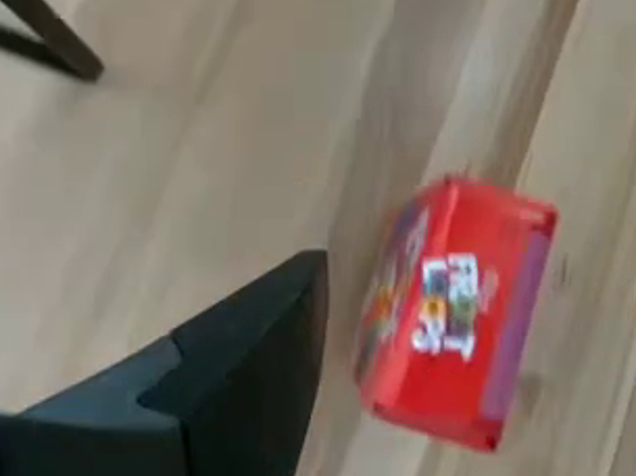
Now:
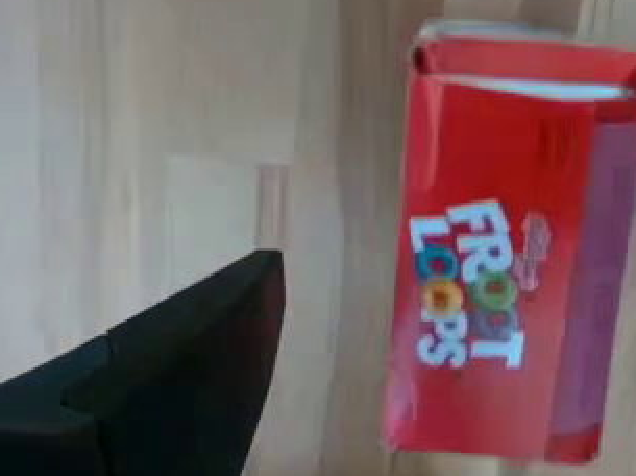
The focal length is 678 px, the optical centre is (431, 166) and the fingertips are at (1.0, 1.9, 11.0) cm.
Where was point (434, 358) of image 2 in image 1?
[422, 345]
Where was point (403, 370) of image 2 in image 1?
[401, 351]
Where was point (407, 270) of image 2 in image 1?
[417, 289]
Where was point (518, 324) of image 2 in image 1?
[472, 332]
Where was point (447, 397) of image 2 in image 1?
[423, 374]
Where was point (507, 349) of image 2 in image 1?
[464, 346]
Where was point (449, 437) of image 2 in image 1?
[417, 402]
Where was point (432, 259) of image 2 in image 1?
[434, 282]
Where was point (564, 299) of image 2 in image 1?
[499, 324]
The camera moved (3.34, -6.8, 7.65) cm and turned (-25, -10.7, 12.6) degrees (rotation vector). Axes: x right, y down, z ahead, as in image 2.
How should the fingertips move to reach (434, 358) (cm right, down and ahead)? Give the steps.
Same point in image 1: (422, 345)
Lens distortion: small
With the camera's turn undone = (422, 345) rotated by (25, 10.7, -12.6) degrees = (557, 29)
Parallax in y = 29 - 358 = -329 px
Pixels from centre = 29 - 166 = -137 px
Depth = (focal length * move down - pixels from centre * move ahead) / parallax = (678 * (-6.8) - (-137) * 7.65) / (-329) = (-4610.4 - (-1048.05)) / (-329) = -3562.35 / (-329) = 10.8 cm
Right of the camera = (x - centre x) * depth / focal length = (434 - 431) * 10.8 / 678 = 0.0 cm
Down from the camera = (y - centre y) * depth / focal length = (358 - 166) * 10.8 / 678 = 3.1 cm
Offset = (right, down, depth) - fingertips = (0.0, 3.1, 10.8) - (1.0, 1.9, 11.0) = (-1.0, 1.2, -0.2) cm
Would closing now pinch that exact spot? maybe
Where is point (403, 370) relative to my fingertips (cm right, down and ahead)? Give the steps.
Same point in image 1: (401, 351)
Lens distortion: small
With the camera's turn undone = (401, 351) rotated by (25, 10.7, -12.6) degrees = (537, 39)
Parallax in y = 39 - 370 = -331 px
Pixels from centre = 39 - 166 = -127 px
Depth = (focal length * move down - pixels from centre * move ahead) / parallax = (678 * (-6.8) - (-127) * 7.65) / (-331) = (-4610.4 - (-971.55)) / (-331) = -3638.85 / (-331) = 11.0 cm
Right of the camera = (x - centre x) * depth / focal length = (403 - 431) * 11.0 / 678 = -0.5 cm
Down from the camera = (y - centre y) * depth / focal length = (370 - 166) * 11.0 / 678 = 3.3 cm
Offset = (right, down, depth) - fingertips = (-0.5, 3.3, 11.0) - (1.0, 1.9, 11.0) = (-1.5, 1.4, 0.0) cm
Would closing now pinch that exact spot? maybe
